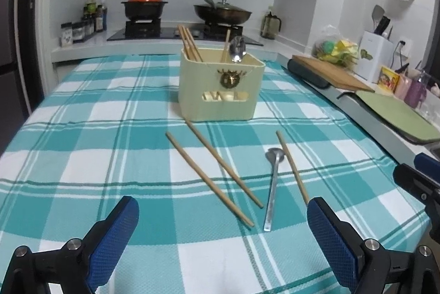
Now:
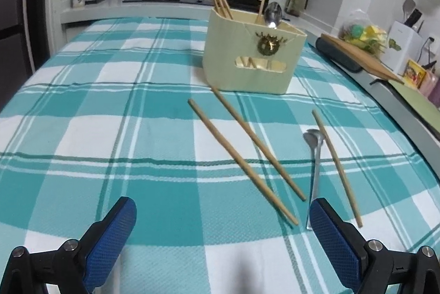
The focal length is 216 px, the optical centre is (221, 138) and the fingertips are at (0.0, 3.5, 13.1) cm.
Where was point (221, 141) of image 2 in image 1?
[192, 165]
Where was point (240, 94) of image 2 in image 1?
[210, 123]
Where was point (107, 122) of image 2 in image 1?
[100, 154]
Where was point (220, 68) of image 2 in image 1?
[191, 103]
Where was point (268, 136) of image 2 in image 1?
[233, 157]
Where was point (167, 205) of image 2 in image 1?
[149, 215]
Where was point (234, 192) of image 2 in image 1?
[202, 204]
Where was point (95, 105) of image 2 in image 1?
[90, 141]
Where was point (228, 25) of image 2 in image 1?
[194, 66]
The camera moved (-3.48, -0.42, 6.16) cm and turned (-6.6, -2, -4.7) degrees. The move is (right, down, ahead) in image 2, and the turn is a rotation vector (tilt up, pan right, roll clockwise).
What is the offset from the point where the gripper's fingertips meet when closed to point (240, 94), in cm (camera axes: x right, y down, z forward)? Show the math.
Same point in image 1: (210, 123)
Lens distortion: small
With the camera's turn undone = (210, 123) rotated by (6.6, 2, 4.7) degrees = (220, 97)
Shift in x = 220 - 240 = -20 px
Pixels from centre = 220 - 221 = -1 px
Depth = (focal length * move right - pixels from centre * move ahead) / shift = (216 * (-3.48) - (-1) * 6.16) / (-20) = (-751.68 - (-6.16)) / (-20) = -745.52 / (-20) = 37.3 cm
Right of the camera ≈ 3.4 cm
Down from the camera ≈ -7.8 cm
From the fingertips = (right, down, depth) - fingertips = (3.4, -7.8, 37.3) - (0.0, 3.5, 13.1) = (3.4, -11.3, 24.2) cm
Is that point where the fingertips would close? no
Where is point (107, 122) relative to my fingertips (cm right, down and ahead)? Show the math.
Same point in image 1: (100, 154)
Lens distortion: too large to triangulate
Estimated depth ≈ 25.9 cm
Right of the camera ≈ -15.2 cm
Down from the camera ≈ -2.2 cm
From the fingertips = (right, down, depth) - fingertips = (-15.2, -2.2, 25.9) - (0.0, 3.5, 13.1) = (-15.2, -5.7, 12.8) cm
Is that point where the fingertips would close? no
